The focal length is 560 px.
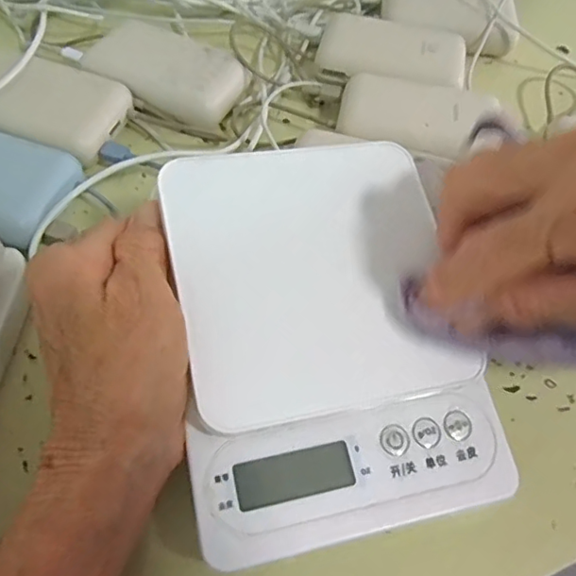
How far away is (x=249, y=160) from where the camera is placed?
0.845 ft

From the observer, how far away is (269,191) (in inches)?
9.97

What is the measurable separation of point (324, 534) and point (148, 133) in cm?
26.7

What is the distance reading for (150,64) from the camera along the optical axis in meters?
0.37

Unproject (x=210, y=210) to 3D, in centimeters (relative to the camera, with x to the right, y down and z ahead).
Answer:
(-3.4, -3.4, 24.3)

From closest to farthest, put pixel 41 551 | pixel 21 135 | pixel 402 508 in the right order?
pixel 41 551, pixel 402 508, pixel 21 135

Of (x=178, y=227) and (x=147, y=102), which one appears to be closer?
(x=178, y=227)

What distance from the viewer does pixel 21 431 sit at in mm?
251

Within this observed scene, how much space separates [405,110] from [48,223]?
223 millimetres

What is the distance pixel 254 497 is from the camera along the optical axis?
0.21 m

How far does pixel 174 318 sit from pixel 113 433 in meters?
0.05

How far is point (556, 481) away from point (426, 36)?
1.001ft

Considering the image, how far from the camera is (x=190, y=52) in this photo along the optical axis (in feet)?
1.22

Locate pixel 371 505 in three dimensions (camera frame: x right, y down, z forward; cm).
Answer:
(3.3, 8.6, 22.1)

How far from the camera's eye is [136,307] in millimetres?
201

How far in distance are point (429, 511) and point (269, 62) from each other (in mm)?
330

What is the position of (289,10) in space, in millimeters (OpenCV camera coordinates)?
(1, -222, 444)

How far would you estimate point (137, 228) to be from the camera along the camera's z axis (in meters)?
0.24

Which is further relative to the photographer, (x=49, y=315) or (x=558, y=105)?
(x=558, y=105)

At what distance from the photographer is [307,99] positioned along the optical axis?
386mm

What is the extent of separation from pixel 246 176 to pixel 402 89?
0.16m

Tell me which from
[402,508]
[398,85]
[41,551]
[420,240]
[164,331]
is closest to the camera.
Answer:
[41,551]

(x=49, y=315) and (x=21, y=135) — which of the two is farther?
(x=21, y=135)
